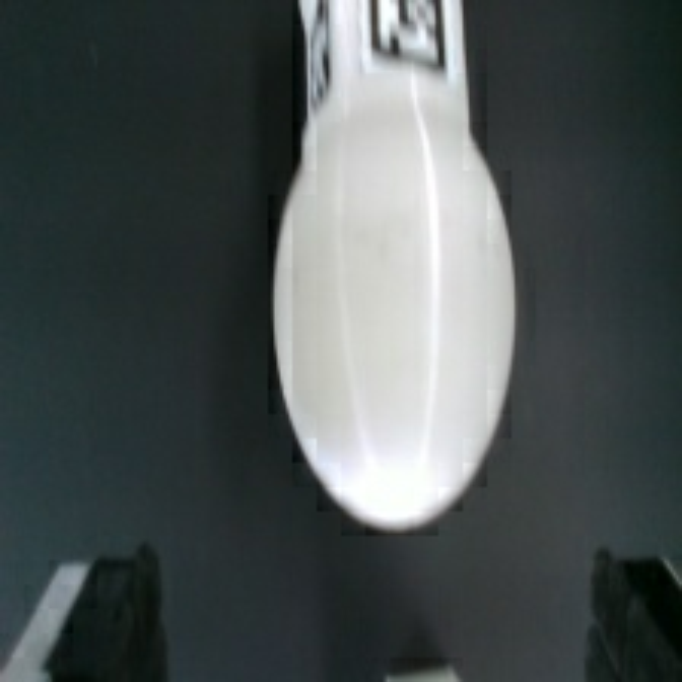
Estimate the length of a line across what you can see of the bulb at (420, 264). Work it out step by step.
True span ~ 5.2 cm
Endpoints: (278, 264), (509, 264)
Span in the image = 509 - 278 = 231 px
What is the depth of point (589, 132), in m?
0.16
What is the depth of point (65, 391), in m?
0.15
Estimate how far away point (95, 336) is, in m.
0.15
